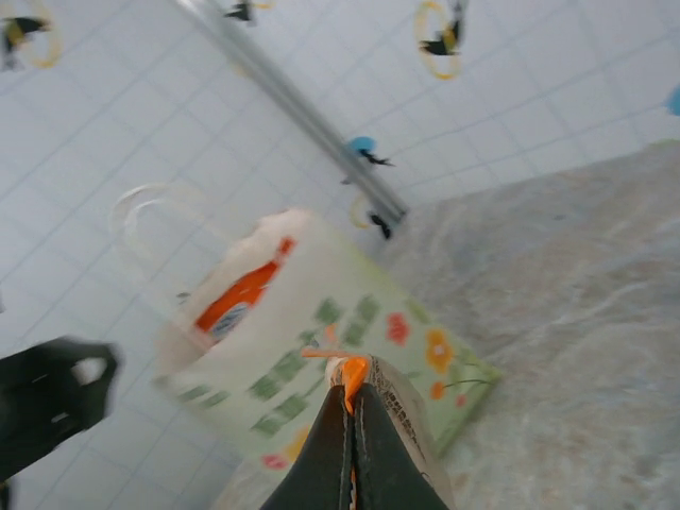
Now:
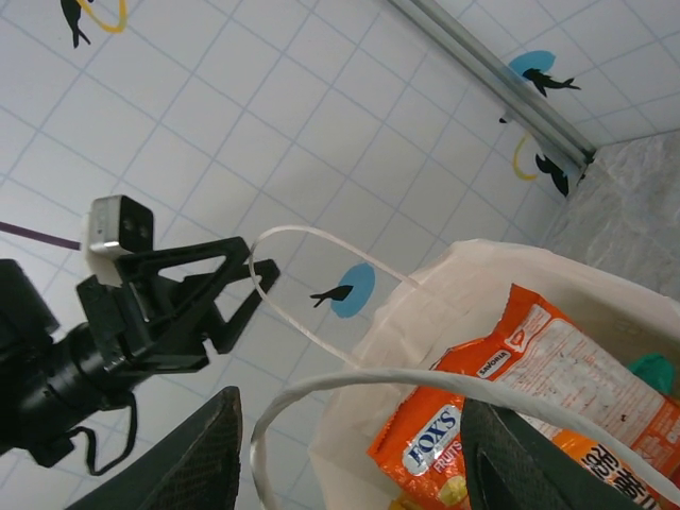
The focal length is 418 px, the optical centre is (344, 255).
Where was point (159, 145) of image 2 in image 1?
[66, 156]
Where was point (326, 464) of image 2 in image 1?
[164, 349]
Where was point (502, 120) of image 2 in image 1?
[343, 182]
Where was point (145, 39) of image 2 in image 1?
[68, 77]
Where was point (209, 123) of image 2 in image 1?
[112, 147]
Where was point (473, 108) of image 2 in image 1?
[323, 170]
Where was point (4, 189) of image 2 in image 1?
out of view
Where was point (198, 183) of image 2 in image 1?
[95, 191]
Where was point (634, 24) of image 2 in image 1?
[412, 129]
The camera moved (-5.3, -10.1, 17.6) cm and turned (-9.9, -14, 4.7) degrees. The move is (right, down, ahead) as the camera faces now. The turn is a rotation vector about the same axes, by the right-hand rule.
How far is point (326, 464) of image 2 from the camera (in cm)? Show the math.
Same point in image 1: (164, 349)
Lens distortion: small
Corrected for the turn = (164, 349) rotated by (9.9, 14, -4.7) degrees = (283, 280)
Shift in y = 280 − 464 = -184 px
Pixels from centre = 280 − 255 = 25 px
Depth = (focal length × move down − pixels from centre × move ahead) / shift = (418 × (-10.1) − 25 × 17.6) / (-184) = (-4221.8 − 440) / (-184) = -4661.8 / (-184) = 25.3 cm
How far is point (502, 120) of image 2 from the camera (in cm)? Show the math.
Same point in image 1: (343, 182)
Lens distortion: small
Corrected for the turn = (343, 182) rotated by (9.9, 14, -4.7) degrees = (440, 97)
Shift in x = 440 − 502 = -62 px
Pixels from centre = 440 − 344 = 96 px
Depth = (focal length × move right − pixels from centre × move ahead) / shift = (418 × (-5.3) − 96 × 17.6) / (-62) = (-2215.4 − 1689.6) / (-62) = -3905 / (-62) = 63.0 cm
